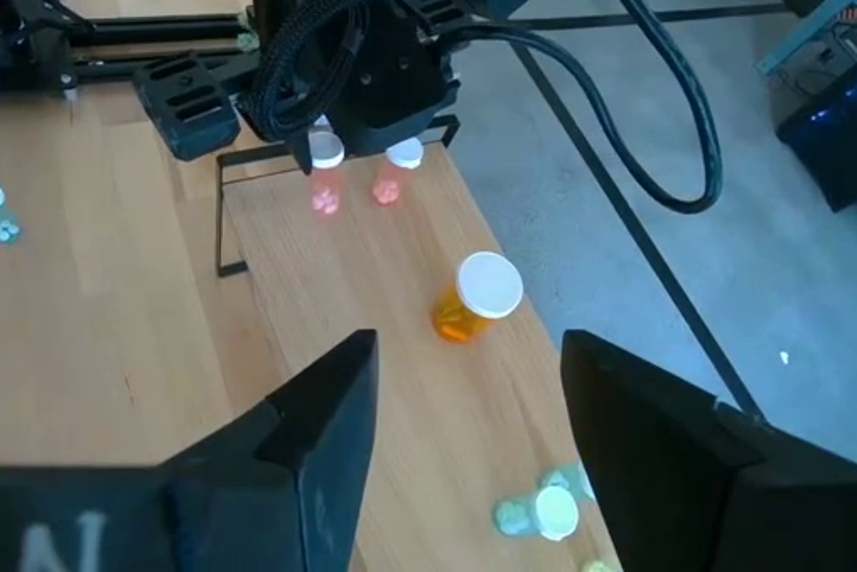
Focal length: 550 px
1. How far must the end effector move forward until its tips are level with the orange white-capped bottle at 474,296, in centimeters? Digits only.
21.9
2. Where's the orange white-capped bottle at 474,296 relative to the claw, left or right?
right
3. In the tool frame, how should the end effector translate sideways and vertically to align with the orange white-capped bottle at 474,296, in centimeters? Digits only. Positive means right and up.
[3.1, -8.4]
